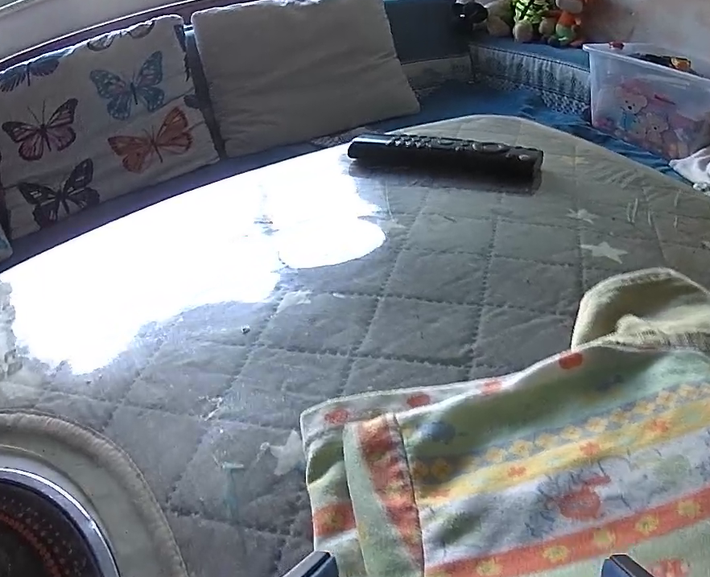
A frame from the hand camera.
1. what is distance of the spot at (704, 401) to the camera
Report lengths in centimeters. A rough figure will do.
19
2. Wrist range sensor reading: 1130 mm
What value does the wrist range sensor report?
The wrist range sensor reports 1130 mm.
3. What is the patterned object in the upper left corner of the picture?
A butterfly-print cushion
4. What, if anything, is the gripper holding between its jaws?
Nothing
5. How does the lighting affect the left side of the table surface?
Bright, overexposed glare
